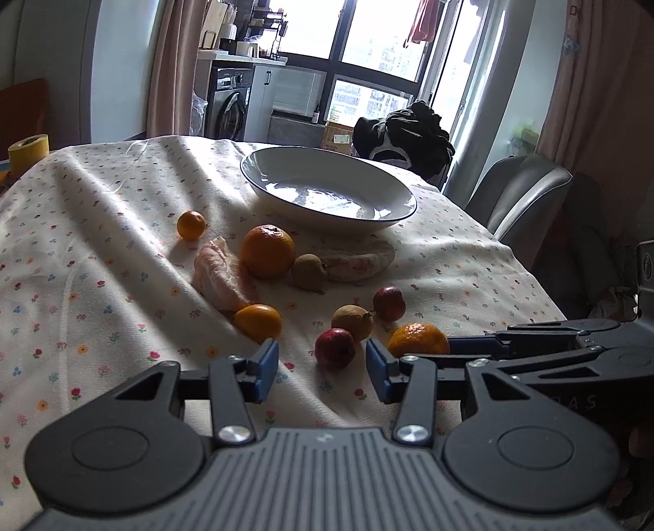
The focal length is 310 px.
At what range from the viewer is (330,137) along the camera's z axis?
91.62 inches

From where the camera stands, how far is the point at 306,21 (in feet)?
6.771

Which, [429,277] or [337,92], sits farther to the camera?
[337,92]

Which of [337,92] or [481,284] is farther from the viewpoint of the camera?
[337,92]

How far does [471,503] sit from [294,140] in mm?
2908

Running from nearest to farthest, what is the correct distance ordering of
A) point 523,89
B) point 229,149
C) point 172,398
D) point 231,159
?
point 172,398 → point 231,159 → point 229,149 → point 523,89

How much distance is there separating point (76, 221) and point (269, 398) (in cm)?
26.1

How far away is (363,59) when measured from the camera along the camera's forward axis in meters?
2.206

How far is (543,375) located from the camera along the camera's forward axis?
0.292ft

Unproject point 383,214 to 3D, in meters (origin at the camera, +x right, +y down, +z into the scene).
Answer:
(0.071, -0.069, 0.351)

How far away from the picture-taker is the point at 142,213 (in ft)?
0.862

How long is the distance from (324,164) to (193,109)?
4.026 ft

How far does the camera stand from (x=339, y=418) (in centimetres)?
14.6

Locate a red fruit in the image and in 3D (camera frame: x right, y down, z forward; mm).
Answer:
(334,348), at (6, 44, 172)

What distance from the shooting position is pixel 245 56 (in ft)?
4.884

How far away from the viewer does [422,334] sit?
6.37 inches

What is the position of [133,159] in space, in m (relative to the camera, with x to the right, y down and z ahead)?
(-0.282, -0.168, 0.365)

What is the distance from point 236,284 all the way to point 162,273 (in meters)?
0.056
